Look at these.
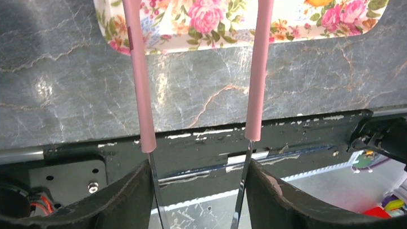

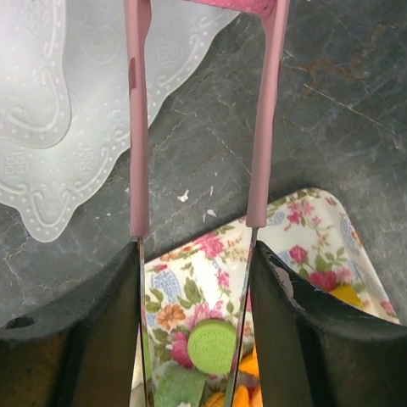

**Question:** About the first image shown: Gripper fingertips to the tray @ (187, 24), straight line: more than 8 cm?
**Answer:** yes

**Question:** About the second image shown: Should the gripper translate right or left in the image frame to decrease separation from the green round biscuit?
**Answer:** right

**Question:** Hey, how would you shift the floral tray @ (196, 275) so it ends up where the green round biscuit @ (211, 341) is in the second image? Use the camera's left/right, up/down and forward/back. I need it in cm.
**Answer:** 1.2 cm to the right, then 5.2 cm down, then 0.4 cm back

